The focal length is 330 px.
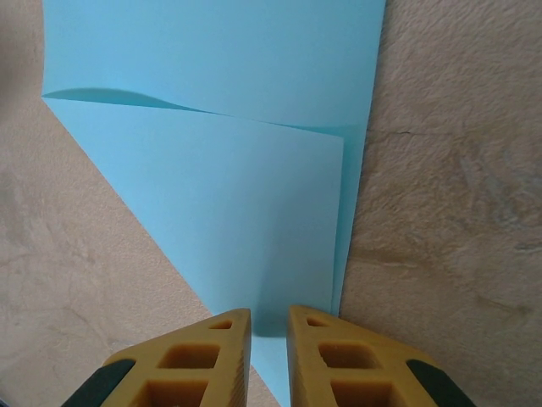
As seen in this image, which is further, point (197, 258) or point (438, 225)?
point (197, 258)

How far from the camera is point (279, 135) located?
74 millimetres

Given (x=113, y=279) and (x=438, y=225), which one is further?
(x=113, y=279)

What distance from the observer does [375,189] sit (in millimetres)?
70

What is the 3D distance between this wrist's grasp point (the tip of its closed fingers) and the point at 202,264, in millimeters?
26

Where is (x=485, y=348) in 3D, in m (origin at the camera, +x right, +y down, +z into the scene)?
(0.046, 0.031, 0.070)

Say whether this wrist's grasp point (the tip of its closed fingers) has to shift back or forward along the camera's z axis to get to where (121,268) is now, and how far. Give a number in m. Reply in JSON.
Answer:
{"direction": "forward", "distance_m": 0.033}

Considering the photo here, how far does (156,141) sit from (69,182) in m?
0.06

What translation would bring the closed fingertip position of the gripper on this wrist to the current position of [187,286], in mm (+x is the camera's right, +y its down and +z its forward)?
(-28, -6, 18)

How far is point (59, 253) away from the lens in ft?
0.48

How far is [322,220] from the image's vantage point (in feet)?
0.25

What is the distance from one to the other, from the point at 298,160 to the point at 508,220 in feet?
0.14

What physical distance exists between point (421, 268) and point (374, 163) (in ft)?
0.08

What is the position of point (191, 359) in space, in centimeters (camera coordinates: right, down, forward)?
(-1.7, 3.5, 7.4)

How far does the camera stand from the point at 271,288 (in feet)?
0.29

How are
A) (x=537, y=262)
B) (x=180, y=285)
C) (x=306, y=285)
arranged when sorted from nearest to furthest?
1. (x=537, y=262)
2. (x=306, y=285)
3. (x=180, y=285)

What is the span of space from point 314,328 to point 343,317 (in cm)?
1.2

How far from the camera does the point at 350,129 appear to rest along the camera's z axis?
6.7 cm

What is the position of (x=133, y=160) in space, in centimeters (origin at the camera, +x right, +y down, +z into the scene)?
(-4.1, -1.2, 10.0)

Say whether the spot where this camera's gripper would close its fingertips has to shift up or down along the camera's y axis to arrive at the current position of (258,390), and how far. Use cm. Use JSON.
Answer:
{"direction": "down", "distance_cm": 3.0}

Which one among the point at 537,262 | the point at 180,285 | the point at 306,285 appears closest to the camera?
the point at 537,262

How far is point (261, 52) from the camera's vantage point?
7.2 cm

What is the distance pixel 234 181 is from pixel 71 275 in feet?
0.36

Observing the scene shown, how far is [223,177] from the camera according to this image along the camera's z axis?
0.09 metres

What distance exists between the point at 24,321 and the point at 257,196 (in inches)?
7.80

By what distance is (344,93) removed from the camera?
66 millimetres

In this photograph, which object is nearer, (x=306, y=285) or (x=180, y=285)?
(x=306, y=285)
